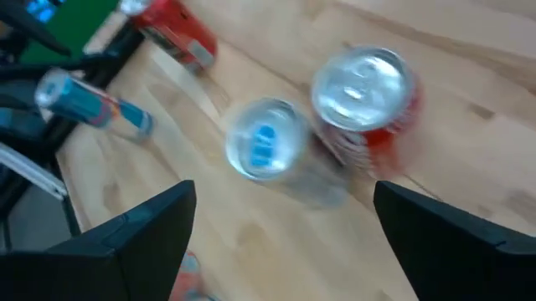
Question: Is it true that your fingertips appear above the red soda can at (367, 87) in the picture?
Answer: No.

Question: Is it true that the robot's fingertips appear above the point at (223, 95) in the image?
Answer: No.

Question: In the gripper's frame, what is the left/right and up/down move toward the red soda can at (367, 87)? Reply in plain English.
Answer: It needs 47 mm to the right and 34 mm up.

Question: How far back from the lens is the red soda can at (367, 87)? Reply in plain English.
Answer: Depth: 155 mm.

